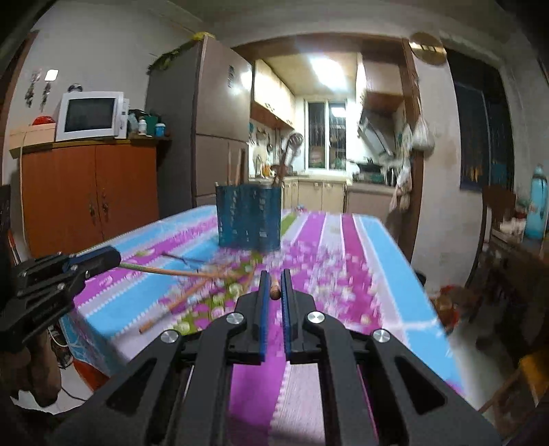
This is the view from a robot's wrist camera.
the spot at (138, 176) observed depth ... 95 centimetres
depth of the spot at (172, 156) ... 111 centimetres
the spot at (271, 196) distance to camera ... 41 centimetres
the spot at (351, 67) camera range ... 199 centimetres
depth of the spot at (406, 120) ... 134 centimetres
